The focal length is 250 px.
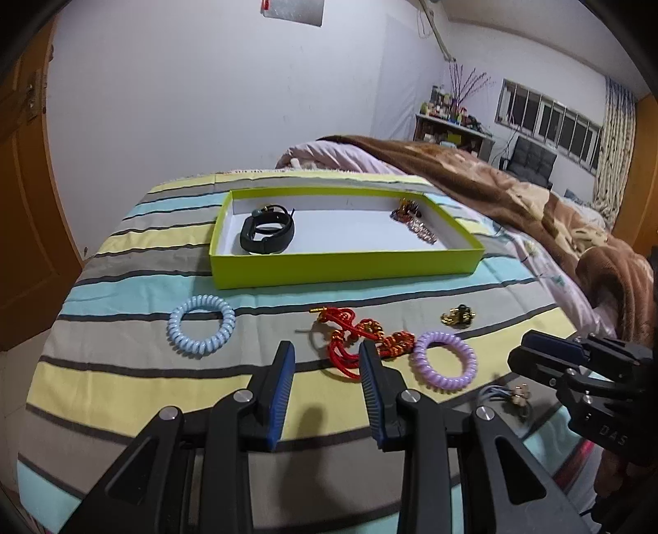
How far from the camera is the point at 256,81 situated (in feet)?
3.181

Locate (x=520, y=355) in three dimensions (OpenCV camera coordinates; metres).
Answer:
(0.126, 0.047, 0.122)

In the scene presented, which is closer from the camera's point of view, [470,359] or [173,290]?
[470,359]

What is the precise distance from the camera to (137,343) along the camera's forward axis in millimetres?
149

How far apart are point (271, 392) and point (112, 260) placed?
0.874 feet

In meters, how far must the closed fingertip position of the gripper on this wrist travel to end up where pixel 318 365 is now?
0.036

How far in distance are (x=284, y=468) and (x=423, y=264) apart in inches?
8.05

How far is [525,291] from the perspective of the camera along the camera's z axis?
244 millimetres

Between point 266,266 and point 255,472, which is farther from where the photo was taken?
point 266,266

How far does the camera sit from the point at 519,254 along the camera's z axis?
0.427 metres

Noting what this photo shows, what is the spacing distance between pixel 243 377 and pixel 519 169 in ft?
8.635

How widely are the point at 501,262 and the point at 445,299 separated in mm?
147

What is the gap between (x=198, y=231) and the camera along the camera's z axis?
0.271 metres

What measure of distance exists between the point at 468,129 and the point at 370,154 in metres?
1.818

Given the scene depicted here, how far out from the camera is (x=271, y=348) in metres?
0.167

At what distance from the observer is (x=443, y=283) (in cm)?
23.9

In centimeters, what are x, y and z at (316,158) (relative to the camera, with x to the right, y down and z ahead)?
(-2.6, -36.7, 68.8)

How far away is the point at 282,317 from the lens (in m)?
0.188

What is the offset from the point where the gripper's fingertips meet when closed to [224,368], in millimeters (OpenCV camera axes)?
(-66, 22, 19)

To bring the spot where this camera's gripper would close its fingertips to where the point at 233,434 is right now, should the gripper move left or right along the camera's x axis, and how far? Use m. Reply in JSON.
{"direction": "left", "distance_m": 0.026}

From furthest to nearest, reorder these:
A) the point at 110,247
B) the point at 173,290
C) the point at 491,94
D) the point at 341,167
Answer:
the point at 491,94 → the point at 341,167 → the point at 110,247 → the point at 173,290

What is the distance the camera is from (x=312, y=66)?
108.2 cm

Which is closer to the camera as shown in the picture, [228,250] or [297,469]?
[297,469]

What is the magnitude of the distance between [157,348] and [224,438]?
0.133 m

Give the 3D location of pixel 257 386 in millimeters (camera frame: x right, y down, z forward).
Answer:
(-25, 38, 85)

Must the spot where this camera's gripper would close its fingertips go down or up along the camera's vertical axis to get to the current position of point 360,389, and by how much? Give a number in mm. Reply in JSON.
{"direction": "down", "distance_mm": 33}

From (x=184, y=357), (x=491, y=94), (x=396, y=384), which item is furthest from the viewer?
(x=491, y=94)
